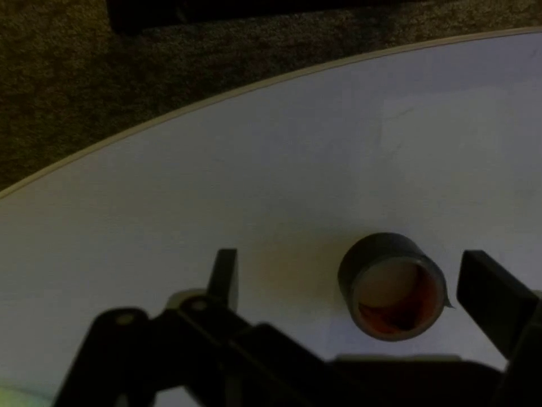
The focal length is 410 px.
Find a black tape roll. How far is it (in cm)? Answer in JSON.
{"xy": [391, 280], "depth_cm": 22.1}
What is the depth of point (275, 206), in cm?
20.9
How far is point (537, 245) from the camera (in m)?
0.221
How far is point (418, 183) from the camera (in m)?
0.209
